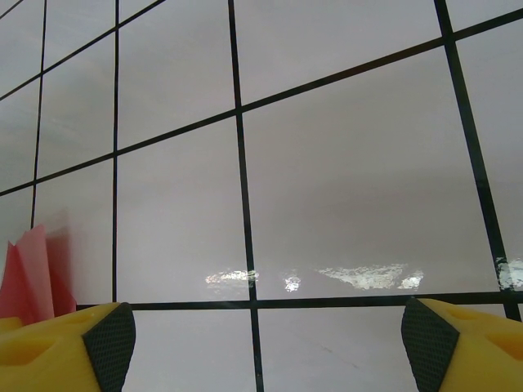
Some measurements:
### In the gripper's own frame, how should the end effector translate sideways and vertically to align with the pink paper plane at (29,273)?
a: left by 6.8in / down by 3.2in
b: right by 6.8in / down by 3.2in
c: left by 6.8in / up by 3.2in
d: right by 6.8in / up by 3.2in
a: left by 6.8in / down by 3.2in

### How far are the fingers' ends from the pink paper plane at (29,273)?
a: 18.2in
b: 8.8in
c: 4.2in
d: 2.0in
b: 8.8in

